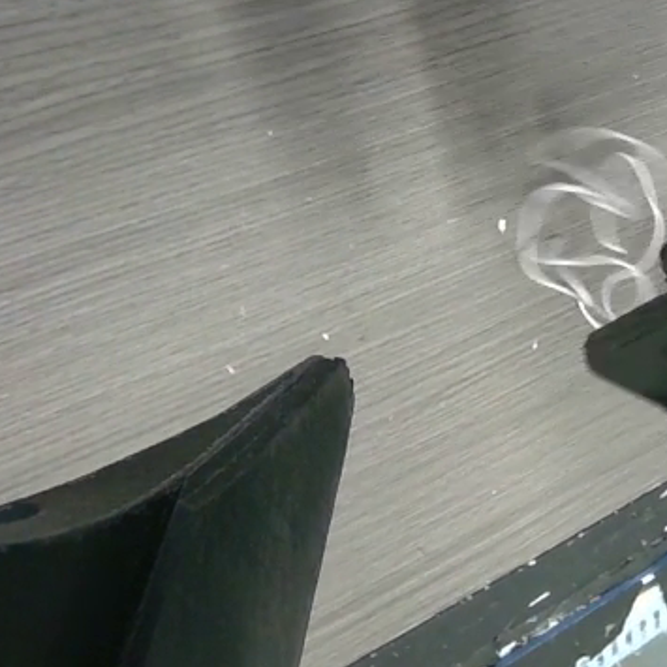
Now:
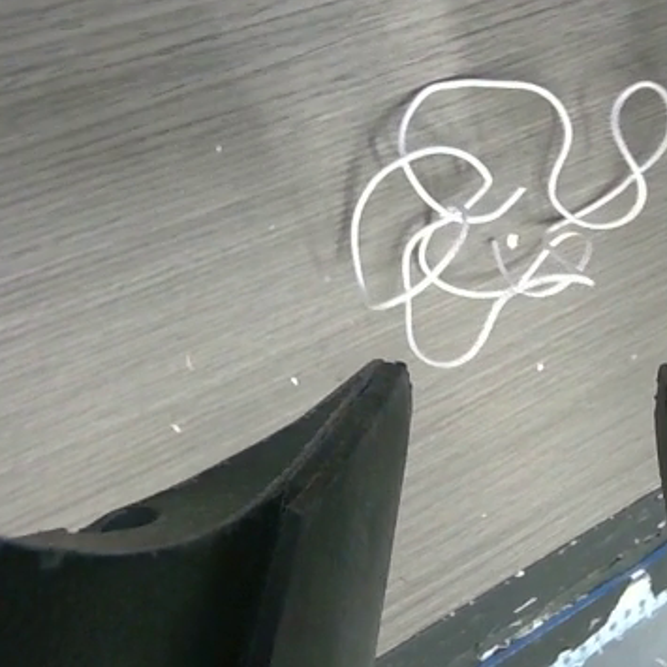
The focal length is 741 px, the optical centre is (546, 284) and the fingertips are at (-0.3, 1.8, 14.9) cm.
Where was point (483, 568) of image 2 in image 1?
[497, 550]
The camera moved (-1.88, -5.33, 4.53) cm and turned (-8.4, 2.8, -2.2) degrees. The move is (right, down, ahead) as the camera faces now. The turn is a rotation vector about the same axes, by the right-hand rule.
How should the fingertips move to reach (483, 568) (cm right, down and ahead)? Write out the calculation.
Same point in image 1: (497, 550)
Lens distortion: small
With the camera's turn undone = (497, 550) rotated by (8.4, -2.8, 2.2) degrees = (455, 431)
Disparity in y = 431 - 568 = -137 px
Pixels from centre = 431 - 284 = 147 px
Depth = (focal length * move down - pixels from centre * move ahead) / disparity = (741 * (-5.33) - 147 * 4.53) / (-137) = (-3949.53 - 665.91) / (-137) = -4615.44 / (-137) = 33.7 cm
Right of the camera = (x - centre x) * depth / focal length = (483 - 546) * 33.7 / 741 = -2.9 cm
Down from the camera = (y - centre y) * depth / focal length = (568 - 284) * 33.7 / 741 = 12.9 cm
Offset = (right, down, depth) - fingertips = (-2.9, 12.9, 33.7) - (-0.3, 1.8, 14.9) = (-2.6, 11.1, 18.8) cm
Is that point where the fingertips would close? no
